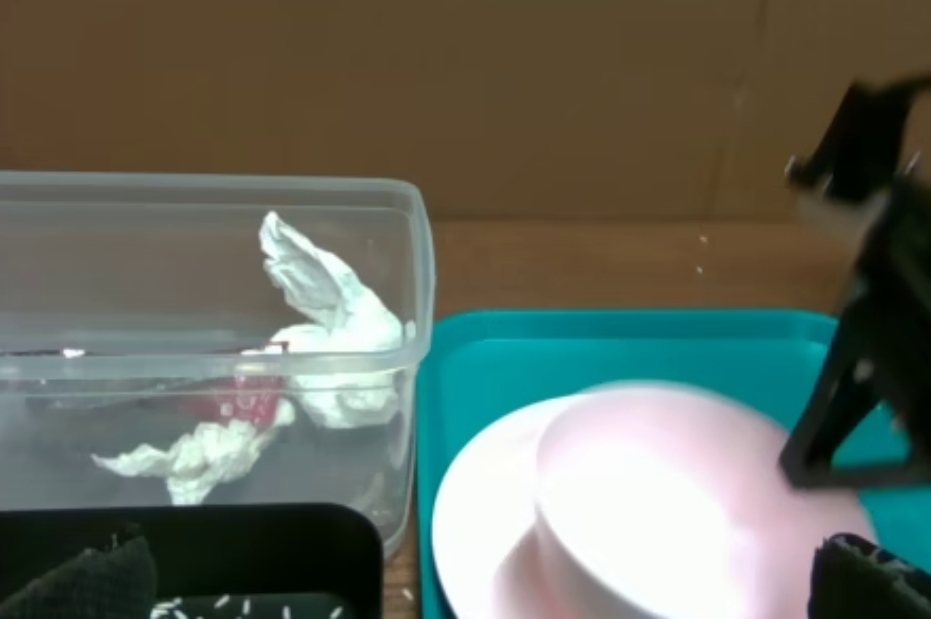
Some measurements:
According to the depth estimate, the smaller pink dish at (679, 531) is 30.8 cm from the camera.
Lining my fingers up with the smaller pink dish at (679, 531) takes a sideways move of 8.7 cm right.
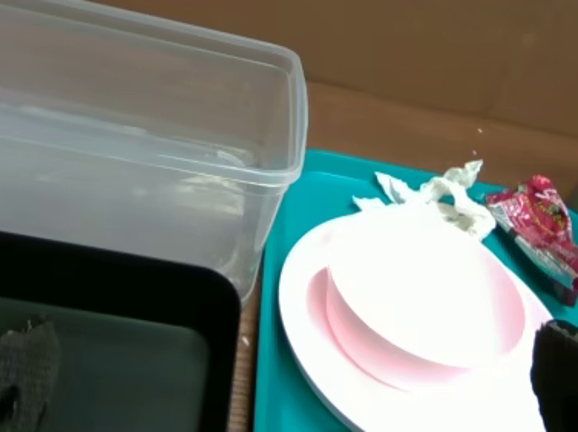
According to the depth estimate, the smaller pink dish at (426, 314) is 28.5 cm from the camera.
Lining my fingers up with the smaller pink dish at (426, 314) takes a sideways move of 7.4 cm right.
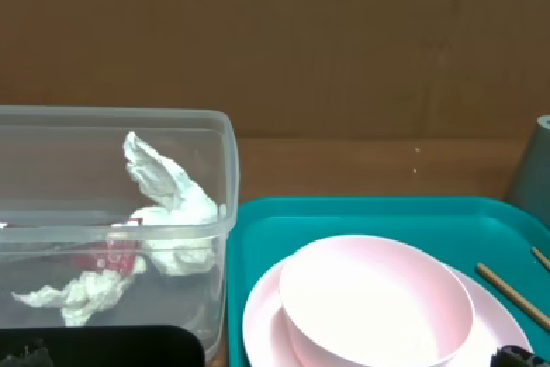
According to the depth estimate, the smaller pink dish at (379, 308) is 32.0 cm from the camera.
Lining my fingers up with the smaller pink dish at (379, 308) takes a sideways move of 7.4 cm right.
